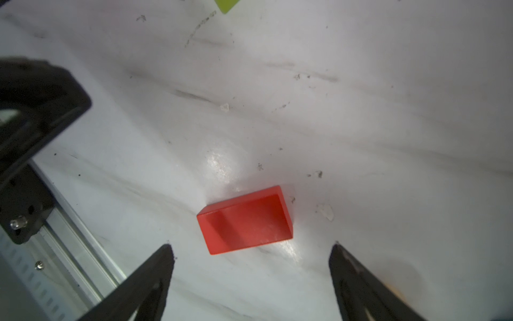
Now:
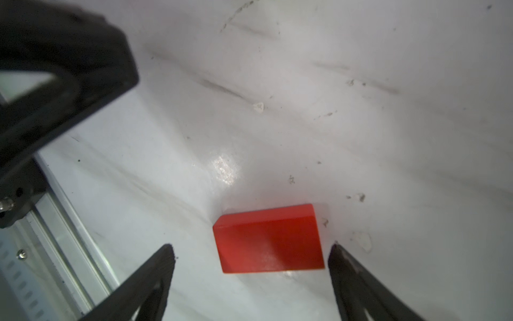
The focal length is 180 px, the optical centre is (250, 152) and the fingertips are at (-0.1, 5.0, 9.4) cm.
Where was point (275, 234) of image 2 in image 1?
[249, 215]
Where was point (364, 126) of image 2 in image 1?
[313, 112]
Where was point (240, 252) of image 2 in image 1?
[222, 234]
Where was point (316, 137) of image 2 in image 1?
[276, 127]
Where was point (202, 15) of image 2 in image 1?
[168, 34]
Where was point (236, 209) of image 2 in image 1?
[217, 198]
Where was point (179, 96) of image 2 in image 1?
[157, 107]
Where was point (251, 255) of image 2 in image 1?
[232, 236]
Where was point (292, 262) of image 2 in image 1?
[267, 236]
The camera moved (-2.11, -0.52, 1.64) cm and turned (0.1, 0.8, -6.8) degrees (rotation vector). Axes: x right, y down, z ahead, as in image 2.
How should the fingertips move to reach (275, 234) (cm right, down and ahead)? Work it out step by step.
Match in image 1: (249, 215)
Lens distortion: small
With the camera's turn undone = (249, 215) rotated by (-0.1, -0.8, 6.8) degrees = (239, 215)
Disparity in x = 239 − 275 = -36 px
Pixels from centre = 239 − 250 = -11 px
Depth = (focal length × move right − pixels from centre × move ahead) / disparity = (180 × (-2.11) − (-11) × 1.64) / (-36) = (-379.8 − (-18.04)) / (-36) = -361.76 / (-36) = 10.0 cm
Right of the camera ≈ 1.4 cm
Down from the camera ≈ 4.3 cm
From the fingertips = (right, down, depth) − fingertips = (1.4, 4.3, 10.0) − (-0.1, 5.0, 9.4) = (1.5, -0.7, 0.6) cm
Between the fingers? maybe
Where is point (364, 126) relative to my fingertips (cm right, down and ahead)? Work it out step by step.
Match in image 1: (313, 112)
Lens distortion: small
With the camera's turn undone = (313, 112) rotated by (-0.1, -0.8, 6.8) degrees = (314, 120)
Disparity in x = 314 − 364 = -50 px
Pixels from centre = 314 − 250 = 64 px
Depth = (focal length × move right − pixels from centre × move ahead) / disparity = (180 × (-2.11) − 64 × 1.64) / (-50) = (-379.8 − 104.96) / (-50) = -484.76 / (-50) = 9.7 cm
Right of the camera = (x − centre x) × depth / focal length = (364 − 250) × 9.7 / 180 = 6.1 cm
Down from the camera = (y − centre y) × depth / focal length = (126 − 152) × 9.7 / 180 = -1.4 cm
From the fingertips = (right, down, depth) − fingertips = (6.1, -1.4, 9.7) − (-0.1, 5.0, 9.4) = (6.2, -6.4, 0.3) cm
Between the fingers? no
